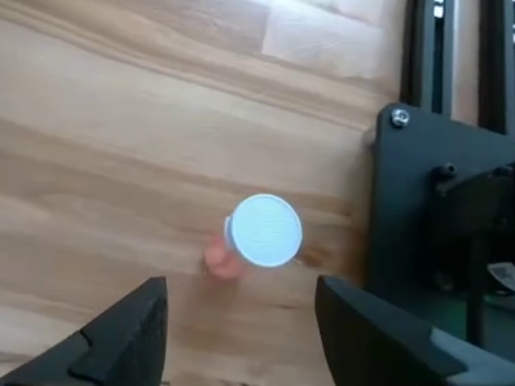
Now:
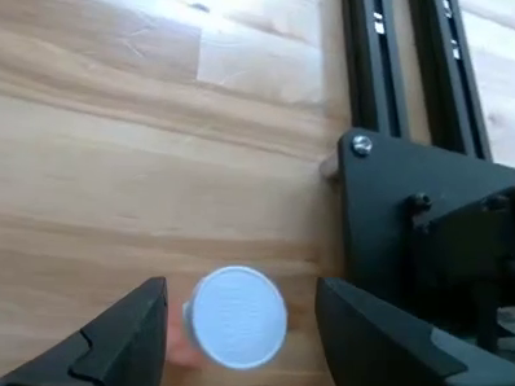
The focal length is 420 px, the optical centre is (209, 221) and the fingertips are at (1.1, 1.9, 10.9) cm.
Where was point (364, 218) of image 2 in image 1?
[392, 182]
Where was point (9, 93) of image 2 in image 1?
[106, 55]
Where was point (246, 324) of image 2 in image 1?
[269, 237]
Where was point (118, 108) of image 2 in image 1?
[191, 72]
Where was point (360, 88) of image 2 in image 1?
[411, 66]
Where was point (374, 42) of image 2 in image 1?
[430, 25]
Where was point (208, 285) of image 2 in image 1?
[246, 205]
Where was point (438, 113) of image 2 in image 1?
[487, 91]
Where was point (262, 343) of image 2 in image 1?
[279, 251]
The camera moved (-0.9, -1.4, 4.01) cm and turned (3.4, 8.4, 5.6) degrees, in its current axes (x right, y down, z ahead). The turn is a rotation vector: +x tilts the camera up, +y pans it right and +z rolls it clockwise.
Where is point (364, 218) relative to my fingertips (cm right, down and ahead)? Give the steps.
Same point in image 1: (392, 182)
Lens distortion: small
With the camera's turn undone = (392, 182) rotated by (-3.4, -8.4, -5.6) degrees = (319, 195)
Parallax in x = 319 - 364 = -45 px
Pixels from centre = 319 - 209 = 110 px
Depth = (focal length × move right - pixels from centre × move ahead) / parallax = (420 × (-0.9) - 110 × 4.01) / (-45) = (-378 - 441.1) / (-45) = -819.1 / (-45) = 18.2 cm
Right of the camera = (x - centre x) × depth / focal length = (364 - 209) × 18.2 / 420 = 6.7 cm
Down from the camera = (y - centre y) × depth / focal length = (218 - 221) × 18.2 / 420 = -0.1 cm
From the fingertips = (right, down, depth) - fingertips = (6.7, -0.1, 18.2) - (1.1, 1.9, 10.9) = (5.6, -2.0, 7.3) cm
Between the fingers? no
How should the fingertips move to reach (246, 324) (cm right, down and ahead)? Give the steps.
Same point in image 1: (269, 237)
Lens distortion: small
With the camera's turn undone = (269, 237) rotated by (-3.4, -8.4, -5.6) degrees = (210, 259)
Parallax in y = 259 - 324 = -65 px
Pixels from centre = 259 - 221 = 38 px
Depth = (focal length × move down - pixels from centre × move ahead) / parallax = (420 × (-1.4) - 38 × 4.01) / (-65) = (-588 - 152.38) / (-65) = -740.38 / (-65) = 11.4 cm
Right of the camera = (x - centre x) × depth / focal length = (246 - 209) × 11.4 / 420 = 1.0 cm
Down from the camera = (y - centre y) × depth / focal length = (324 - 221) × 11.4 / 420 = 2.8 cm
From the fingertips = (right, down, depth) - fingertips = (1.0, 2.8, 11.4) - (1.1, 1.9, 10.9) = (-0.1, 0.9, 0.5) cm
Between the fingers? maybe
